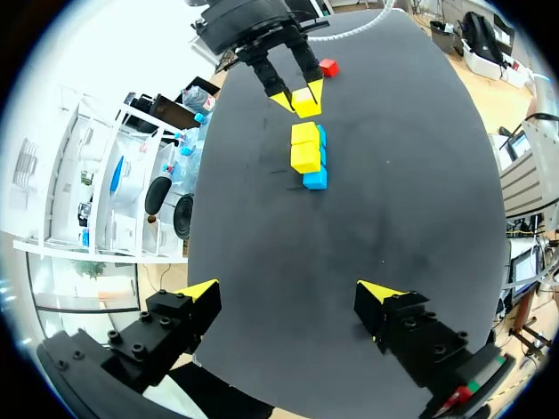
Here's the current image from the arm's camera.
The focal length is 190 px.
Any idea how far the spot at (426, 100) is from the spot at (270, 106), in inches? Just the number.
13.5
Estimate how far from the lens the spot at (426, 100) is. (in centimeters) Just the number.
22.0
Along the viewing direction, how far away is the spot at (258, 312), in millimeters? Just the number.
316
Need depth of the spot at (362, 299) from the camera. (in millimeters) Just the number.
88
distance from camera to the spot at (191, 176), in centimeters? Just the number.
124.8
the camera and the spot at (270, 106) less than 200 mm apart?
No.
